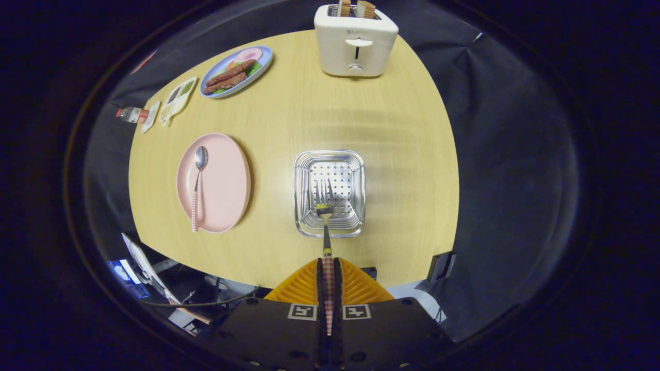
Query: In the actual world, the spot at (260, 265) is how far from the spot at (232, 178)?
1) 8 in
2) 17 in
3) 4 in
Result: 1
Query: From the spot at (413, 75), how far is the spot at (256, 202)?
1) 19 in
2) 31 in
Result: 1
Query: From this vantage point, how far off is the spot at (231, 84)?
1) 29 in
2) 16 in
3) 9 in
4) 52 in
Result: 3
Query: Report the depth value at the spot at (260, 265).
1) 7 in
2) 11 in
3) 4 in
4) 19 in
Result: 2
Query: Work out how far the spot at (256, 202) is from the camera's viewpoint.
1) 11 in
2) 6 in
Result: 1
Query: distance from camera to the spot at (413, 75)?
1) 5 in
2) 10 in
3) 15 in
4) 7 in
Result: 2
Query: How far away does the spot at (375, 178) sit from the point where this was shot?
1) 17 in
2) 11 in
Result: 2
